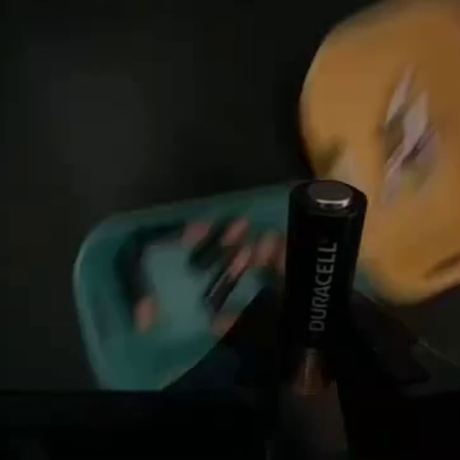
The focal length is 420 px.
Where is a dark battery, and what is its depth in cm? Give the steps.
Pixel: (326, 206)
Opposite edges: (285, 282), (350, 291)
Apparent size = sqrt((350 - 285)^2 + (291 - 282)^2) = 66 px
Physical size ≈ 1.3 cm
Depth = focal length * physical size / apparent size = 420 * 1.3 / 66 = 8.3 cm
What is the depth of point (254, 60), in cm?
27.2
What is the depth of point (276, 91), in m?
0.277
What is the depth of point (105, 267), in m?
0.254
